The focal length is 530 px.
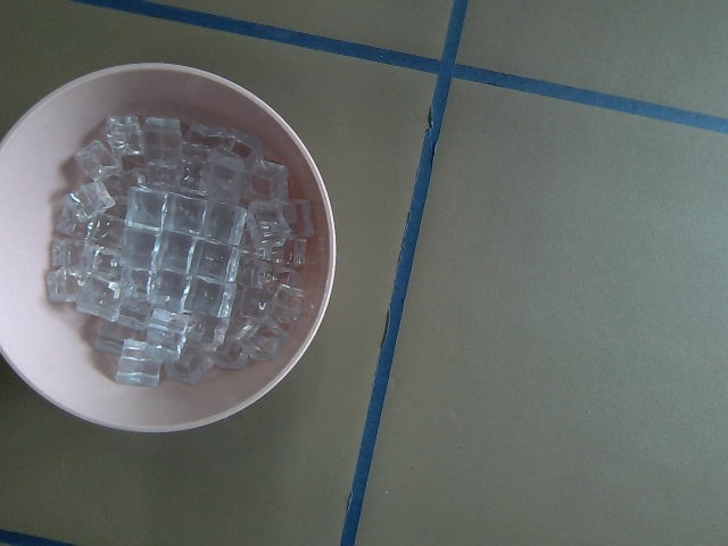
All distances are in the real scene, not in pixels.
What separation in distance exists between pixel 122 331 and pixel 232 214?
105mm

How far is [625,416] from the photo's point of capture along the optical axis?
38.1 cm

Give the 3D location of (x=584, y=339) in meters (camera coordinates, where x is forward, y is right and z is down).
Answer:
(0.381, 0.158, 0.049)

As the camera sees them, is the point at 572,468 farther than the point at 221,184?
Yes

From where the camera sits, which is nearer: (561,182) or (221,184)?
(221,184)

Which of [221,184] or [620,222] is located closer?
[221,184]

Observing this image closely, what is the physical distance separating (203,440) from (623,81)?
1.313ft

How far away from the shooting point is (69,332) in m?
0.34

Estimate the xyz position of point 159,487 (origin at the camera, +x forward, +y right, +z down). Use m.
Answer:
(0.384, -0.150, 0.158)

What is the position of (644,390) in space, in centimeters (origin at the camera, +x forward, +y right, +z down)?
(38.1, 20.2, 8.7)

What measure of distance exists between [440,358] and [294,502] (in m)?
0.15

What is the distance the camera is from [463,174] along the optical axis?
0.38 m

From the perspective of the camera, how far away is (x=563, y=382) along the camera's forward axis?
1.251 ft

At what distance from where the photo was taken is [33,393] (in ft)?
1.25

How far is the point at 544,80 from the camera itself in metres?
0.38

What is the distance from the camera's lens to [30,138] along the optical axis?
0.973 ft

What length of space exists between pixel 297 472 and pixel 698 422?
0.966 ft

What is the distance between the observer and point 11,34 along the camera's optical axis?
38.0 cm

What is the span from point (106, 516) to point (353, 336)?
0.23 meters

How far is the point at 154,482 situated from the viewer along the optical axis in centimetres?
38.3

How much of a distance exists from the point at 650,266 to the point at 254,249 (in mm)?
280
